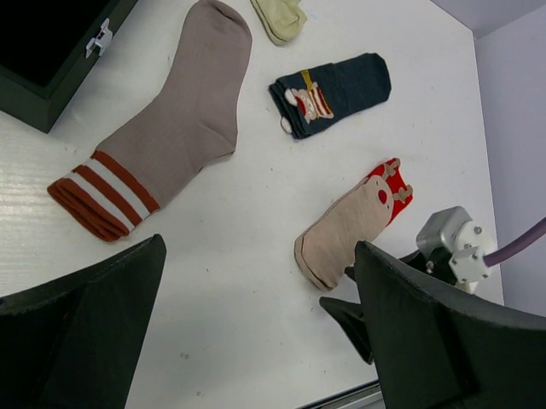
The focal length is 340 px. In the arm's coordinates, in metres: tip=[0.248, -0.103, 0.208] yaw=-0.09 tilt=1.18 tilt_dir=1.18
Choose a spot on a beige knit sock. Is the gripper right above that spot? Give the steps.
Beige knit sock: pixel (137, 169)
Where the gripper would land: (142, 259)
Gap right in the picture ~ -0.013 m
Gap up in the picture ~ 0.081 m
Picture right, in the arm's axes = (cos(yaw), sin(yaw)) = (cos(-0.09), sin(-0.09)) = (0.996, -0.090)
Picture up, in the arm's axes = (-sin(yaw), cos(yaw)) = (0.090, 0.996)
Move = gap right * picture right + gap up * picture up = -0.013 * (0.996, -0.090) + 0.081 * (0.090, 0.996) = (-0.006, 0.082) m
Goal = tip + move = (0.248, -0.103) + (-0.006, 0.082) = (0.242, -0.021) m
Distance to move = sqrt((-0.006)**2 + 0.082**2) = 0.082 m
Lined up (within 0.02 m)? 0.082 >= 0.02, so no
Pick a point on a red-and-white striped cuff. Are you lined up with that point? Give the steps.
Red-and-white striped cuff: pixel (105, 198)
Where the gripper would land: (142, 259)
Gap right in the picture ~ -0.038 m
Gap up in the picture ~ 0.051 m
Picture right, in the arm's axes = (cos(yaw), sin(yaw)) = (cos(-0.09), sin(-0.09)) = (0.996, -0.090)
Picture up, in the arm's axes = (-sin(yaw), cos(yaw)) = (0.090, 0.996)
Move = gap right * picture right + gap up * picture up = -0.038 * (0.996, -0.090) + 0.051 * (0.090, 0.996) = (-0.033, 0.054) m
Goal = tip + move = (0.248, -0.103) + (-0.033, 0.054) = (0.215, -0.049) m
Distance to move = sqrt((-0.033)**2 + 0.054**2) = 0.063 m
Lined up (within 0.02 m)? 0.063 >= 0.02, so no
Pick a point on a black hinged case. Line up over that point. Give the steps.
Black hinged case: pixel (54, 40)
Where the gripper would land: (142, 259)
Gap right in the picture ~ -0.090 m
Gap up in the picture ~ 0.153 m
Picture right, in the arm's axes = (cos(yaw), sin(yaw)) = (cos(-0.09), sin(-0.09)) = (0.996, -0.090)
Picture up, in the arm's axes = (-sin(yaw), cos(yaw)) = (0.090, 0.996)
Move = gap right * picture right + gap up * picture up = -0.090 * (0.996, -0.090) + 0.153 * (0.090, 0.996) = (-0.076, 0.160) m
Goal = tip + move = (0.248, -0.103) + (-0.076, 0.160) = (0.172, 0.057) m
Distance to move = sqrt((-0.076)**2 + 0.160**2) = 0.177 m
Already lined up (within 0.02 m)? 0.177 >= 0.02, so no
